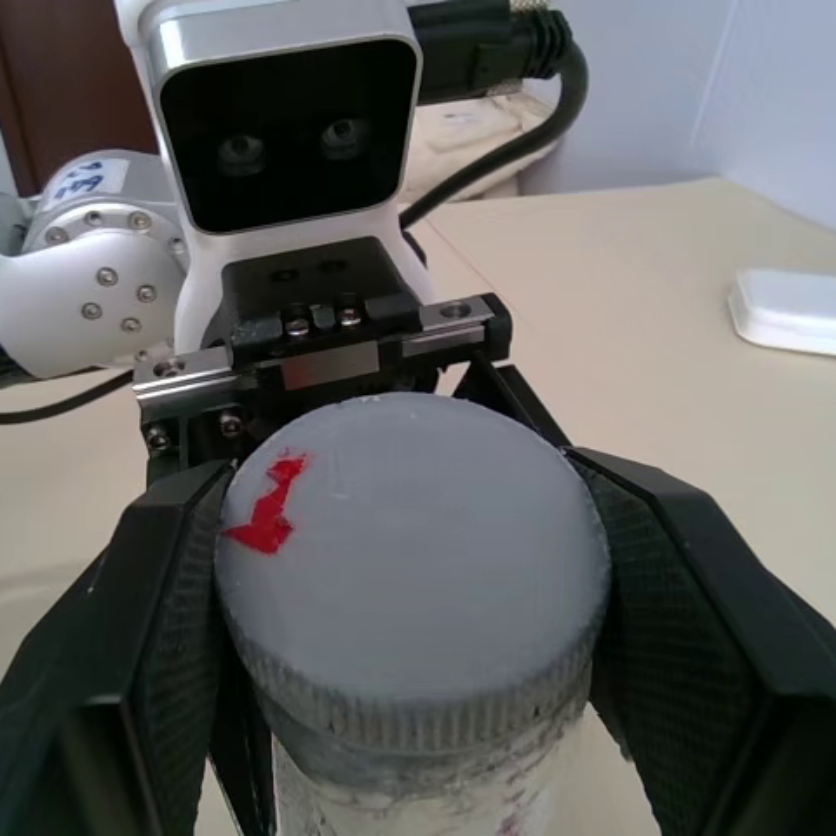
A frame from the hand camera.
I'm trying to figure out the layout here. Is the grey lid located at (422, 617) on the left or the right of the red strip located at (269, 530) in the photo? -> Right
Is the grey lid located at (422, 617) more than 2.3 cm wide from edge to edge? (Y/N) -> Y
